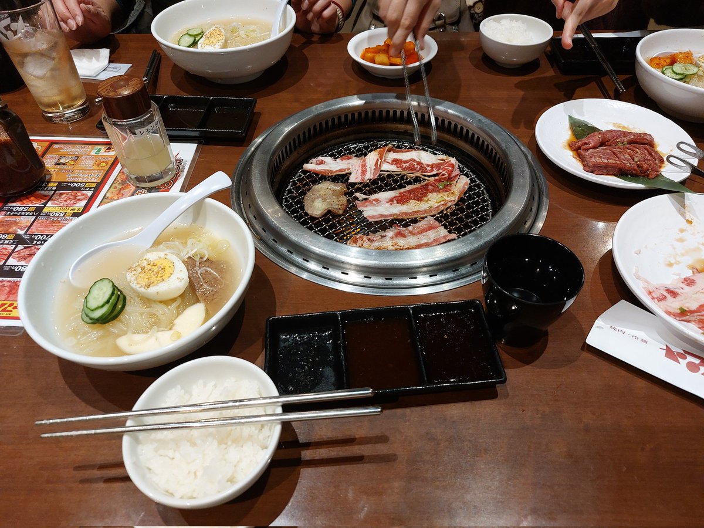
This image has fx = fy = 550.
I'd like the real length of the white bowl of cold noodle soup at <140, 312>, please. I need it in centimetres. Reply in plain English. The longest visible dimension of the white bowl of cold noodle soup at <140, 312> is 19.6 centimeters.
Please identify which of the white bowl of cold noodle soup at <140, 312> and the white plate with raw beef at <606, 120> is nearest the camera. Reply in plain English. Looking at the white bowl of cold noodle soup at <140, 312> and the white plate with raw beef at <606, 120>, what sits nearer the lens is the white bowl of cold noodle soup.
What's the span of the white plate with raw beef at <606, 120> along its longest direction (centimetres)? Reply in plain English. Measured along its longest side, the white plate with raw beef at <606, 120> is about 18.7 centimeters.
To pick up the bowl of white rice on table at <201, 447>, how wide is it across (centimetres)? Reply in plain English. To grasp the bowl of white rice on table at <201, 447>, the gripper must open about 11.1 centimeters.
